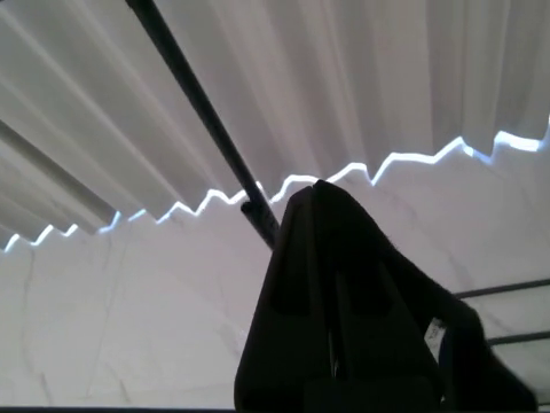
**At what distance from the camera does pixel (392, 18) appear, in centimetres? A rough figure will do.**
Roughly 93 cm.

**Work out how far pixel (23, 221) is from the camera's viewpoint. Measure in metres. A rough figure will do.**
Roughly 1.69 m.

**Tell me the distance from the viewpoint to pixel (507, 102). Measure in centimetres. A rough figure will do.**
Roughly 116 cm.

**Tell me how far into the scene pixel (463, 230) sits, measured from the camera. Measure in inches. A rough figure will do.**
Roughly 47 in.

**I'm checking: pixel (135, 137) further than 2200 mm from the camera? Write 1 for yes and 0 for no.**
0

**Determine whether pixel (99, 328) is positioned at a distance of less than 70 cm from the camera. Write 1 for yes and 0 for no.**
0

